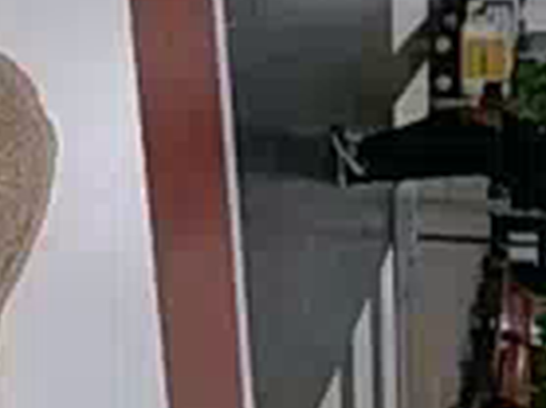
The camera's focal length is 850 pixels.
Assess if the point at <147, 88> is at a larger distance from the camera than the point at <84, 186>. yes
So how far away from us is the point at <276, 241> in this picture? 12.9 feet
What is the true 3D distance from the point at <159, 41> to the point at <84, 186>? 7.4 feet
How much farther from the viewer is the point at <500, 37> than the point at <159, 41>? 19.7 feet
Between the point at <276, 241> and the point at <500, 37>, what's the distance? 17.8 feet
